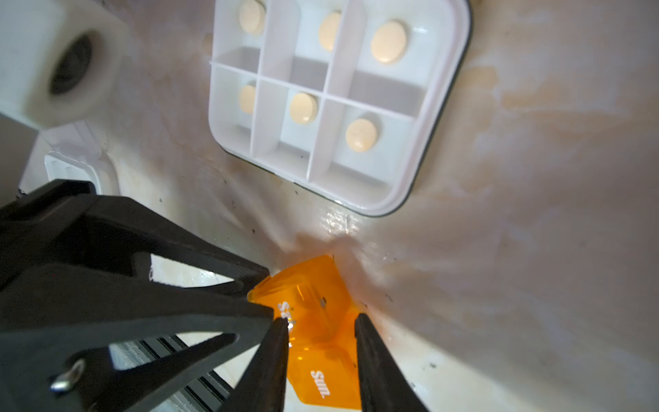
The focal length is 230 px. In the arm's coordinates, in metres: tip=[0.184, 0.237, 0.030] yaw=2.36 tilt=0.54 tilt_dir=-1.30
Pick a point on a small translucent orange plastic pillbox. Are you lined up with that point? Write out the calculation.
Small translucent orange plastic pillbox: pixel (307, 296)
Going straight down, the gripper lands at: (326, 330)
Error right in the image ≈ -0.008 m
Error up in the image ≈ 0.013 m
Image right, in the arm's axes = (cos(yaw), sin(yaw)) = (cos(2.36), sin(2.36)) = (-0.710, 0.704)
Image up, in the arm's axes = (-sin(yaw), cos(yaw)) = (-0.704, -0.710)
Move = error right * image right + error up * image up = -0.008 * (-0.710, 0.704) + 0.013 * (-0.704, -0.710) = (-0.003, -0.015) m
Goal = tip + move = (0.184, 0.237) + (-0.003, -0.015) = (0.181, 0.222) m
Length of the move = sqrt((-0.003)^2 + (-0.015)^2) = 0.015 m
Lined up (within 0.02 m)? 0.015 < 0.02, so yes
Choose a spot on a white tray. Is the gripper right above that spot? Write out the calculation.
White tray: pixel (396, 95)
Going straight down, the gripper lands at: (326, 330)
Error right in the image ≈ 0.020 m
Error up in the image ≈ 0.088 m
Image right, in the arm's axes = (cos(yaw), sin(yaw)) = (cos(2.36), sin(2.36)) = (-0.710, 0.704)
Image up, in the arm's axes = (-sin(yaw), cos(yaw)) = (-0.704, -0.710)
Move = error right * image right + error up * image up = 0.020 * (-0.710, 0.704) + 0.088 * (-0.704, -0.710) = (-0.076, -0.048) m
Goal = tip + move = (0.184, 0.237) + (-0.076, -0.048) = (0.108, 0.189) m
Length of the move = sqrt((-0.076)^2 + (-0.048)^2) = 0.090 m
Lined up (within 0.02 m)? 0.090 >= 0.02, so no
